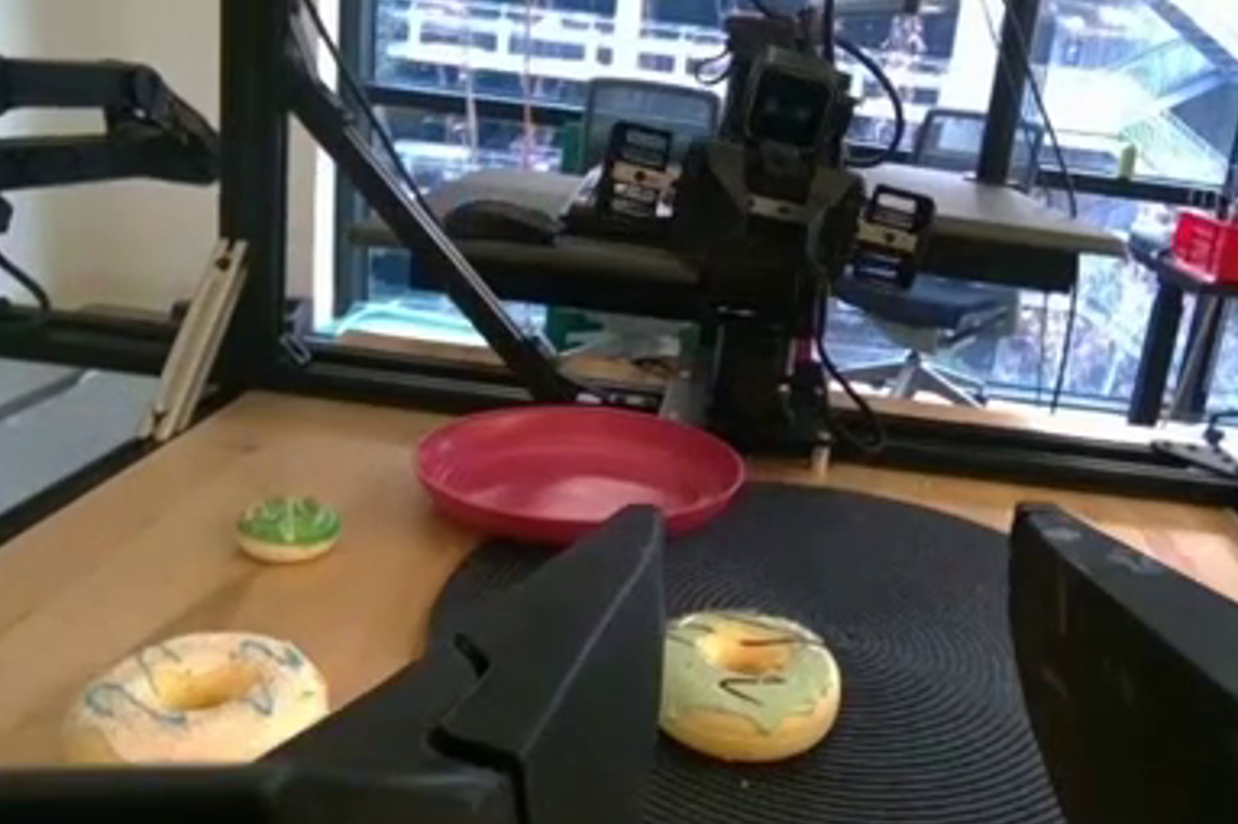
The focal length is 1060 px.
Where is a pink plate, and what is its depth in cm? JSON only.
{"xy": [531, 470], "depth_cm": 67.2}
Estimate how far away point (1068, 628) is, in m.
0.089
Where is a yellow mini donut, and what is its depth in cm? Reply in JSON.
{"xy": [748, 696], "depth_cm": 41.8}
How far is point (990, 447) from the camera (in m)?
0.797
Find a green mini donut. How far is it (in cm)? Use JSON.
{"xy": [289, 528], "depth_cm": 53.1}
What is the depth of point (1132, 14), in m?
3.334
